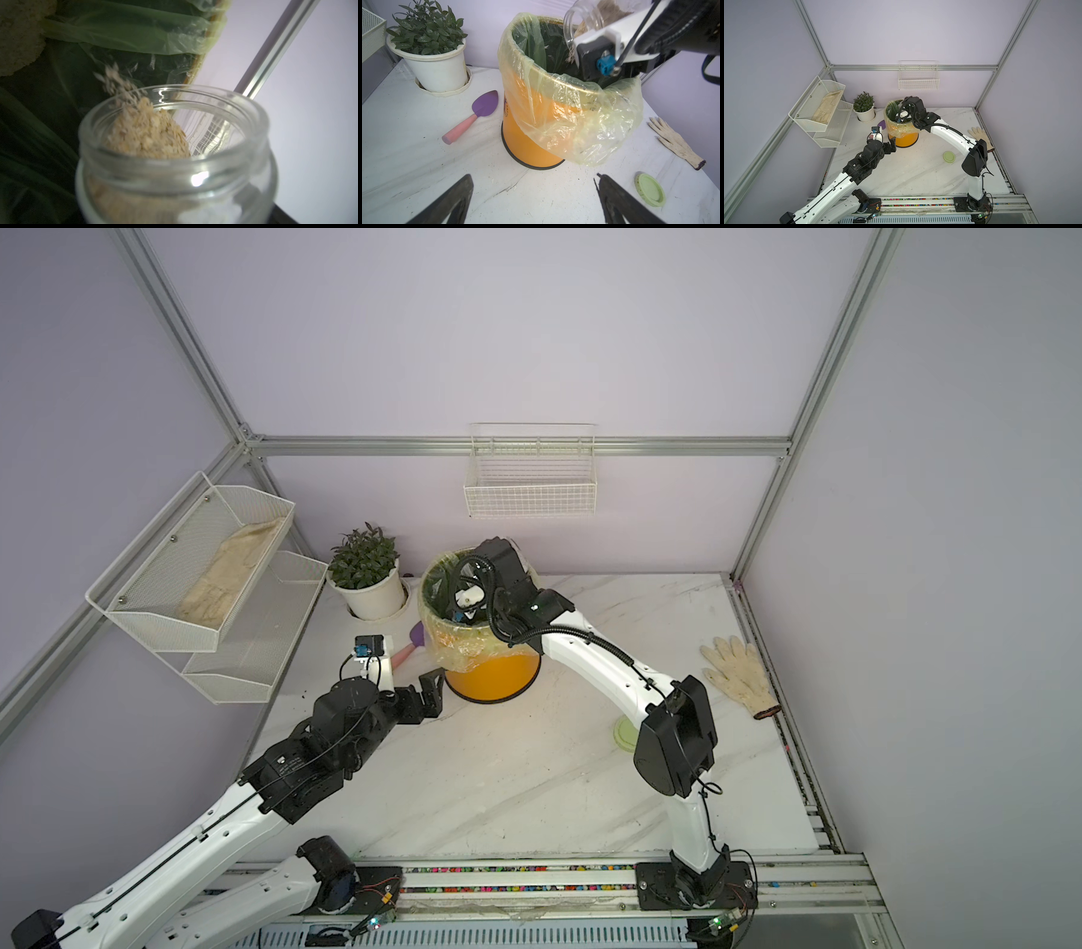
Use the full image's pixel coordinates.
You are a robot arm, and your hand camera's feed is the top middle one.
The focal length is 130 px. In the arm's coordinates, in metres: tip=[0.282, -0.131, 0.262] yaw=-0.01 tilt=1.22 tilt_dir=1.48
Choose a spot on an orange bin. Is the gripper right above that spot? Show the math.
Orange bin: at (526, 148)
Spot straight below the gripper: (511, 215)
Offset right in the picture ~ 0.011 m
Offset up in the picture ~ 0.103 m
Picture right, in the arm's axes = (cos(yaw), sin(yaw)) = (cos(-0.01), sin(-0.01)) = (1.000, -0.010)
Picture up, in the arm's axes = (-sin(yaw), cos(yaw)) = (0.010, 1.000)
Move = offset right * picture right + offset up * picture up = 0.011 * (1.000, -0.010) + 0.103 * (0.010, 1.000) = (0.012, 0.103) m
Target = tip + move = (0.282, -0.131) + (0.012, 0.103) = (0.294, -0.028) m
Distance to move = sqrt(0.012**2 + 0.103**2) = 0.104 m
Lined up (within 0.02 m)? 0.104 >= 0.02, so no
